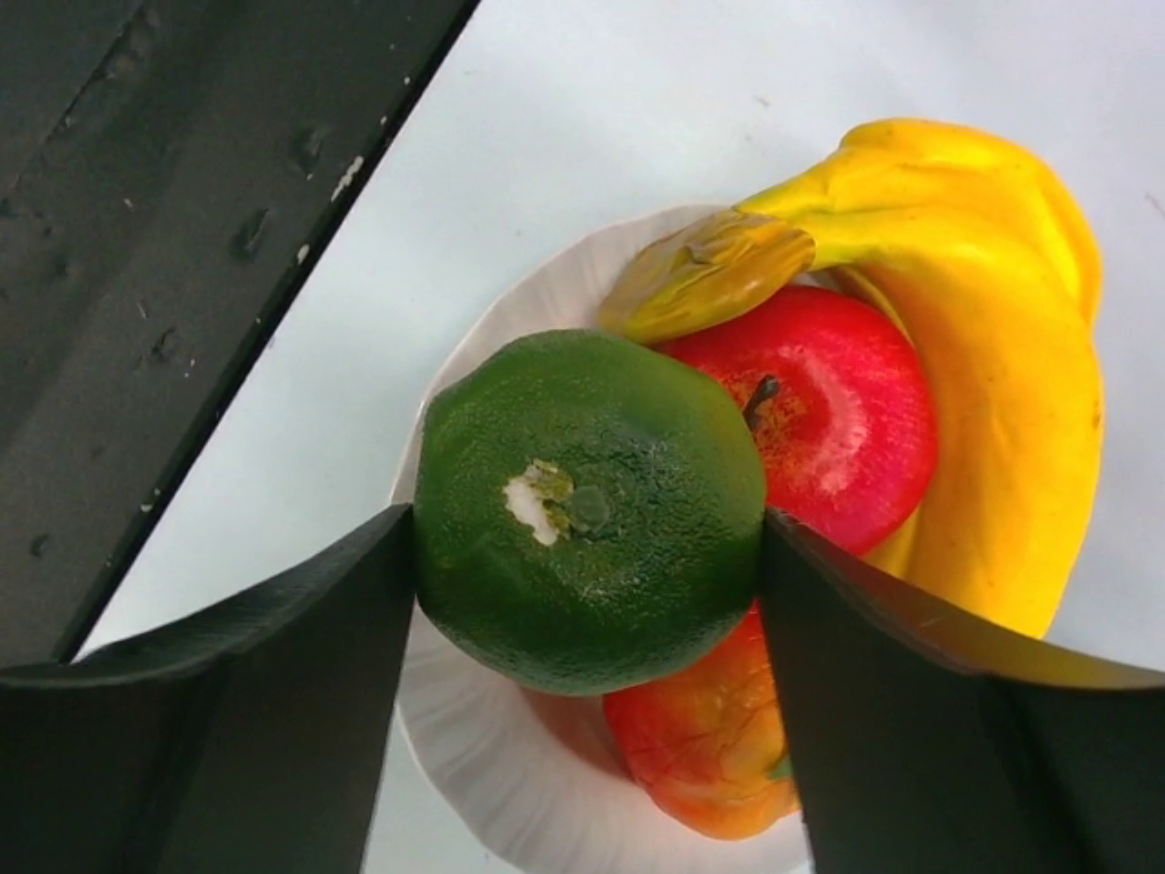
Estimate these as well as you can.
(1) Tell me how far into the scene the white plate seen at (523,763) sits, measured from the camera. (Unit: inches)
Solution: Approximately 7.5 in.
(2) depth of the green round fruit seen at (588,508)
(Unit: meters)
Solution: It's 0.119 m away.
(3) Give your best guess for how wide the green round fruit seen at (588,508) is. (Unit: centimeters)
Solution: Roughly 6.4 cm.
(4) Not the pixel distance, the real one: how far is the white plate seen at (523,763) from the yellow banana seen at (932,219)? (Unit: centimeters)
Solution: Just about 17.0 cm.
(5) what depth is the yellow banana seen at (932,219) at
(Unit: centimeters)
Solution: Roughly 16.4 cm from the viewpoint.
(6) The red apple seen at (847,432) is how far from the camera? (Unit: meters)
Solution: 0.168 m.
